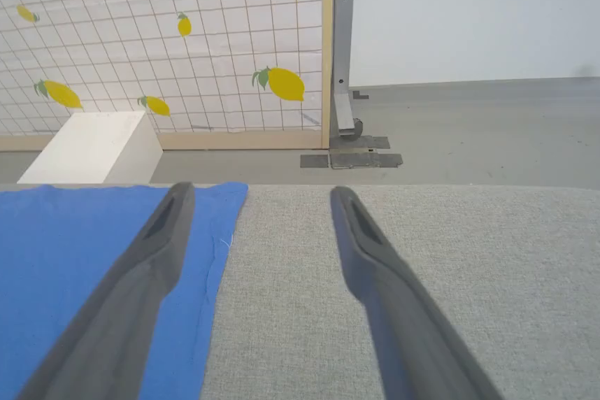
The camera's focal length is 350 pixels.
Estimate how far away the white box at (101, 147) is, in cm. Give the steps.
Real size ~ 28.8 cm
Edge pixels: (44, 147), (161, 147)
Apparent size = 161 - 44 = 117 px
Distance from the camera = focal length * real size / apparent size = 350 * 28.8 / 117 = 86.2 cm
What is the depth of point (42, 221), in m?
0.364
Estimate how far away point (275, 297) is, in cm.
26.8
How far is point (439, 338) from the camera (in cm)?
6.1
